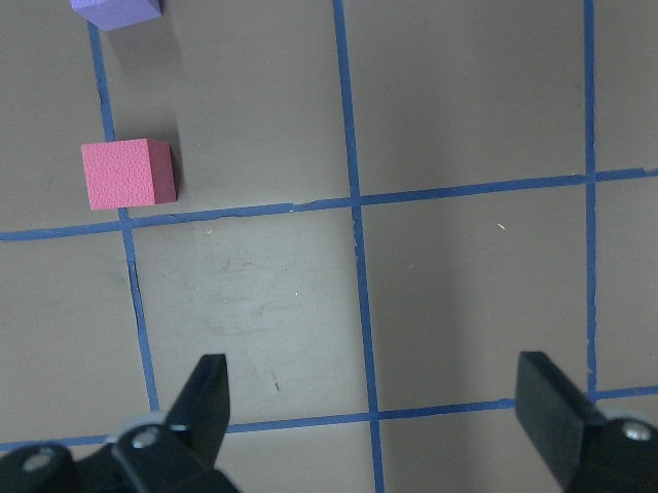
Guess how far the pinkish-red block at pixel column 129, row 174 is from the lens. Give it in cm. 43.0 cm.
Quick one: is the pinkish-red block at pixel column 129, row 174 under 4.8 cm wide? Nope.
